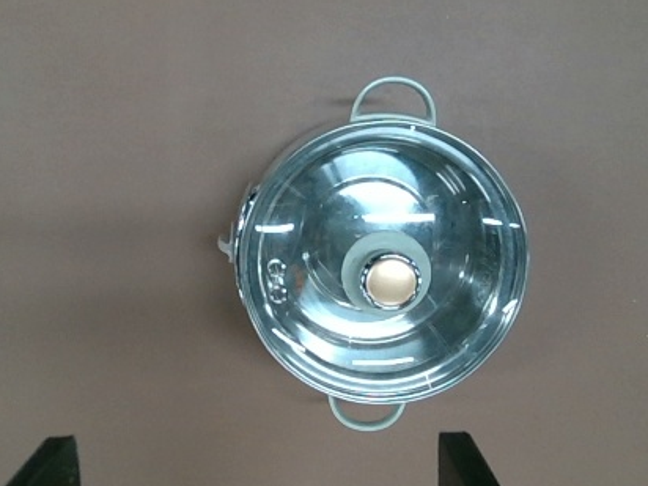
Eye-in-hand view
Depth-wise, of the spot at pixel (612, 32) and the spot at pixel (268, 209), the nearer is the spot at pixel (268, 209).
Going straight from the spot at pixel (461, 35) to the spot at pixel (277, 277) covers 12 in.
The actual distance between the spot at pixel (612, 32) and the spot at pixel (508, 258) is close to 11 in.
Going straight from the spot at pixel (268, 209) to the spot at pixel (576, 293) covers 14 in.
